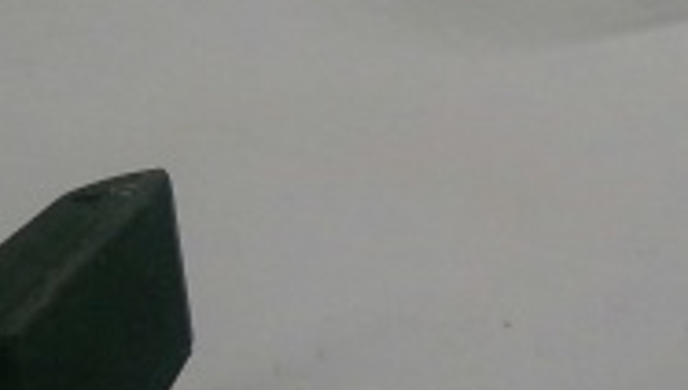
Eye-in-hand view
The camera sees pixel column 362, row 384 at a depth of sixteen centimetres.
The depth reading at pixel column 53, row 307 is eight centimetres.
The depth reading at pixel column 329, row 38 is twenty-eight centimetres.
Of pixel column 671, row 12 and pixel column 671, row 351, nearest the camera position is pixel column 671, row 351.
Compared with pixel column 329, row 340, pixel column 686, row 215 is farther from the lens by four centimetres.
